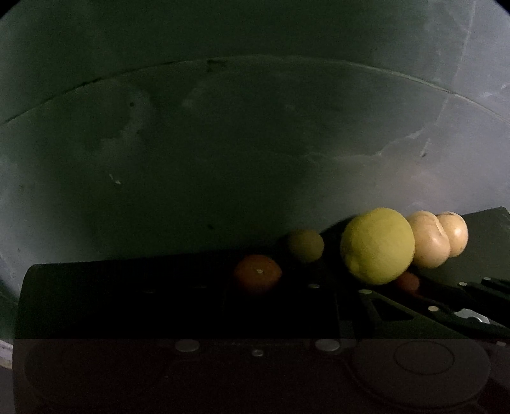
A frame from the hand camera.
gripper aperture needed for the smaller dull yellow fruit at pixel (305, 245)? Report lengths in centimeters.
It's about 2.7 centimeters across.
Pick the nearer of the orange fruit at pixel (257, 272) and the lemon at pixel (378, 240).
Looks like the orange fruit.
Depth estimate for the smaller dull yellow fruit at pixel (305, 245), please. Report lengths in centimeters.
Around 16.7 centimeters.
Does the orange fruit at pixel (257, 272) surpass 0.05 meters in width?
No
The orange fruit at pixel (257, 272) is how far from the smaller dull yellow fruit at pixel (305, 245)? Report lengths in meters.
It comes to 0.061 meters.
